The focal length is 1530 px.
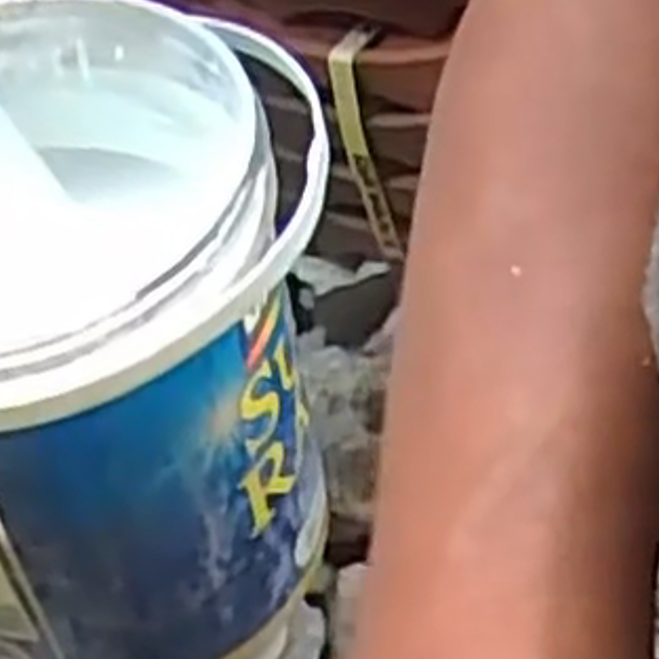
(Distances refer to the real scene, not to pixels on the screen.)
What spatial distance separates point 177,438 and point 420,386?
0.733ft

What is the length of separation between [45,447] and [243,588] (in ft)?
0.385

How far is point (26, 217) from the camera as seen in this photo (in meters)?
0.578

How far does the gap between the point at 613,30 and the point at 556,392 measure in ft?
0.251

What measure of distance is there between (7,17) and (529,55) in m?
0.303

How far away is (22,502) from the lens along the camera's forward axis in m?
0.481

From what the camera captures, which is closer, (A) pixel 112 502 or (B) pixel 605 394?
(B) pixel 605 394

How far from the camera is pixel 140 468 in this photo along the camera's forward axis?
0.485 m

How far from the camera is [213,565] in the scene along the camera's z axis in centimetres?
53.4

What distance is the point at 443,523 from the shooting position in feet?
0.814

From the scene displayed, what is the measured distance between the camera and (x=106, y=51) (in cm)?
55.4

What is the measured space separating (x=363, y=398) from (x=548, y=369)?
14.99 inches

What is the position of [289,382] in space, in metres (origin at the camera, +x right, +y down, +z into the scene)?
(-0.014, 0.018, 0.533)

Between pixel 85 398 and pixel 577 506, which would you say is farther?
pixel 85 398

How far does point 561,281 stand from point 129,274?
1.154 feet

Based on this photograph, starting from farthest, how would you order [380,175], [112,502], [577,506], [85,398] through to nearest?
[380,175], [112,502], [85,398], [577,506]

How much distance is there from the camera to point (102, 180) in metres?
0.587

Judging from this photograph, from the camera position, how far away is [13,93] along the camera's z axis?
1.846 ft

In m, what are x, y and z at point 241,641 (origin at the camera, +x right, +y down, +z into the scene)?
(-0.033, 0.115, 0.568)

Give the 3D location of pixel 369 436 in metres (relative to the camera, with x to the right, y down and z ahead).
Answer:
(0.017, 0.045, 0.638)

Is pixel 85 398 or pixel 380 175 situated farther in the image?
pixel 380 175

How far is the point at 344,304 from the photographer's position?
2.270 feet

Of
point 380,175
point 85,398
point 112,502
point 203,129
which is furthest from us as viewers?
point 380,175
